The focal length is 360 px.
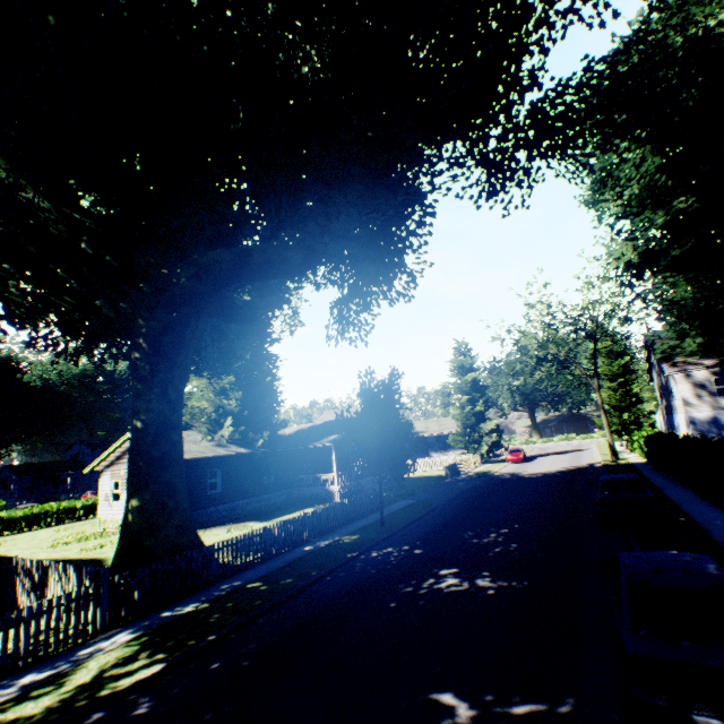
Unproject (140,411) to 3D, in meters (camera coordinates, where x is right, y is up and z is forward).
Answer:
(-7.87, -1.75, 12.88)

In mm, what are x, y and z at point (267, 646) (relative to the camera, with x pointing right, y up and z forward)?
(-2079, -6263, 7969)

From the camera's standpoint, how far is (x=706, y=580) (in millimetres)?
5234

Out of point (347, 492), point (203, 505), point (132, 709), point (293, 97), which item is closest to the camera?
point (132, 709)

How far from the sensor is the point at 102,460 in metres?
28.0

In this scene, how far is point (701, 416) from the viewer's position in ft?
93.0

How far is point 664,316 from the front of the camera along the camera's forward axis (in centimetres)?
2642

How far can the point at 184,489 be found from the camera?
13.5 metres

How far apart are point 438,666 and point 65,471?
257 ft

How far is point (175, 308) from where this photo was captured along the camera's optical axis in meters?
13.8

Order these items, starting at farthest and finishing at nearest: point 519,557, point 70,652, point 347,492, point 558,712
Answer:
point 347,492 > point 519,557 > point 70,652 > point 558,712

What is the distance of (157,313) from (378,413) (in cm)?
1101

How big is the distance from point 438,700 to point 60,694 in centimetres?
712

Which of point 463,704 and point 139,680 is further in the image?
point 139,680

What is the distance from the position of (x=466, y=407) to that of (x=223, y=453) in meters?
30.3

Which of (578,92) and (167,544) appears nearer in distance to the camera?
(167,544)

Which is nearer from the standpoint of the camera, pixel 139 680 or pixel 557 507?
pixel 139 680

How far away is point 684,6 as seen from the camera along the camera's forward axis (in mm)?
12445

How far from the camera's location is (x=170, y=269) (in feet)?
47.4

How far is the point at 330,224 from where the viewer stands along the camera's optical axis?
1669 centimetres

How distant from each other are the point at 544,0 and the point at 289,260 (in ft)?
44.3

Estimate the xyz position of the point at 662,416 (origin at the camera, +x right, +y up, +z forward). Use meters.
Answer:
(31.29, -5.72, 37.72)

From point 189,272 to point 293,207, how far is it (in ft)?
15.7
